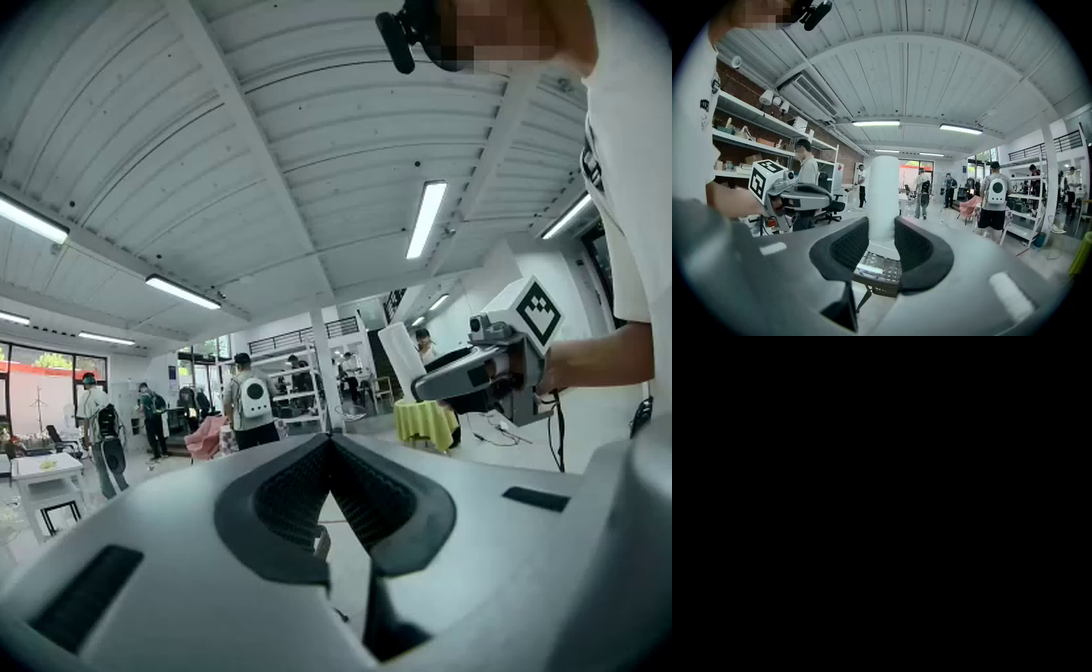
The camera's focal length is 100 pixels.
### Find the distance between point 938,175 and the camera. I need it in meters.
5.13m

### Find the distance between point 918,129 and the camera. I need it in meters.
2.92m

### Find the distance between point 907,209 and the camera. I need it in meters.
3.78m

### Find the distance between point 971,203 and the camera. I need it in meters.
2.48m

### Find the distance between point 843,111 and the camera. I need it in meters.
2.35m

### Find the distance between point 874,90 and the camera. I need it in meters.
1.62m

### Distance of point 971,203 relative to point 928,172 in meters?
2.62m

